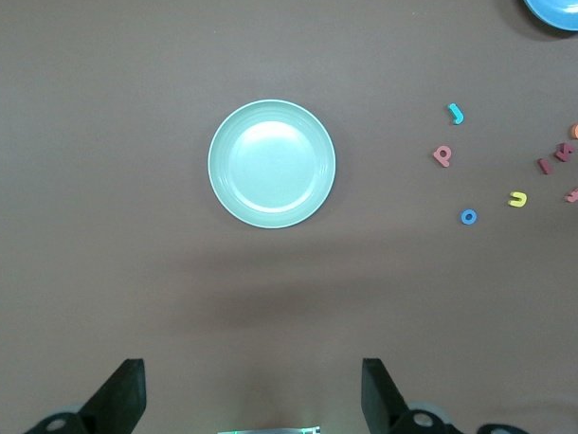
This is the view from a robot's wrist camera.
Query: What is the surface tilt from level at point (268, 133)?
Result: 2°.
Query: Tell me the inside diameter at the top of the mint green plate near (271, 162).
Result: 183 millimeters.
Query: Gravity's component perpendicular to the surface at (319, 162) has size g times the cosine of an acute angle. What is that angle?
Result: 23°.
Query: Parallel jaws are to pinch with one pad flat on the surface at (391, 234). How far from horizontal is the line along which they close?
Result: 90°.
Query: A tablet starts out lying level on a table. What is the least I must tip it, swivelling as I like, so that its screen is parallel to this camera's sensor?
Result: 9°.
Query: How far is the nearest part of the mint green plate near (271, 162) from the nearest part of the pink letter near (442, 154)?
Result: 161 millimeters.
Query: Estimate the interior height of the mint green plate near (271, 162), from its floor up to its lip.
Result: 16 millimeters.
